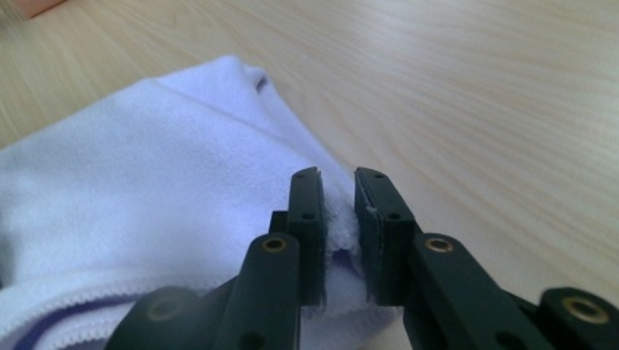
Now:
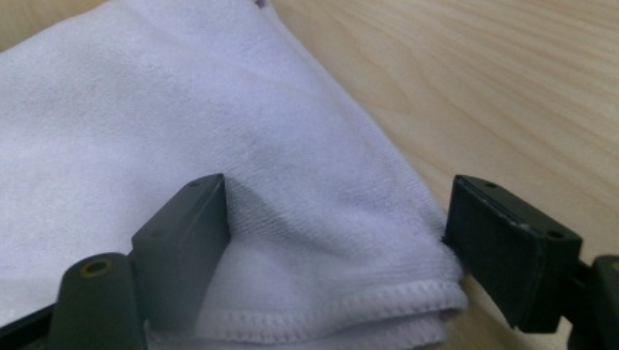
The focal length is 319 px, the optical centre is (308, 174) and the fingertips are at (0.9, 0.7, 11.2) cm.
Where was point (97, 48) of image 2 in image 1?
[139, 109]
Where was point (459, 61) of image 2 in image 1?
[419, 134]
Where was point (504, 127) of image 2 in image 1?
[452, 187]
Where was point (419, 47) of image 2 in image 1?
[389, 121]
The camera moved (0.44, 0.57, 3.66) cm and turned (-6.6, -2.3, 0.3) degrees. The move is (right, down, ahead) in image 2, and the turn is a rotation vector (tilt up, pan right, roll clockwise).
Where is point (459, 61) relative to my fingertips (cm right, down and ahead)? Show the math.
In image 1: (419, 134)
Lens distortion: small
Corrected for the turn = (419, 134) rotated by (6.6, 2.3, -0.3) degrees = (436, 94)
Shift in y = 94 − 61 = 33 px
Pixels from centre = 94 − 174 = -80 px
Depth = (focal length × move down − pixels from centre × move ahead) / shift = (319 × 0.57 − (-80) × 3.66) / 33 = (181.83 − (-292.8)) / 33 = 474.63 / 33 = 14.4 cm
Right of the camera = (x − centre x) × depth / focal length = (459 − 308) × 14.4 / 319 = 6.8 cm
Down from the camera = (y − centre y) × depth / focal length = (61 − 174) × 14.4 / 319 = -5.1 cm
From the fingertips = (right, down, depth) − fingertips = (6.8, -5.1, 14.4) − (0.9, 0.7, 11.2) = (5.9, -5.8, 3.2) cm
Is that point where the fingertips would close? no
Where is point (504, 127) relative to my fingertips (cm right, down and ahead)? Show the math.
In image 1: (452, 187)
Lens distortion: small
Corrected for the turn = (452, 187) rotated by (6.6, 2.3, -0.3) degrees = (468, 149)
Shift in x = 468 − 504 = -36 px
Pixels from centre = 468 − 308 = 160 px
Depth = (focal length × move right − pixels from centre × move ahead) / shift = (319 × 0.44 − 160 × 3.66) / (-36) = (140.36 − 585.6) / (-36) = -445.24 / (-36) = 12.4 cm
Right of the camera = (x − centre x) × depth / focal length = (504 − 308) × 12.4 / 319 = 7.6 cm
Down from the camera = (y − centre y) × depth / focal length = (127 − 174) × 12.4 / 319 = -1.8 cm
From the fingertips = (right, down, depth) − fingertips = (7.6, -1.8, 12.4) − (0.9, 0.7, 11.2) = (6.7, -2.5, 1.2) cm
Is that point where the fingertips would close? no
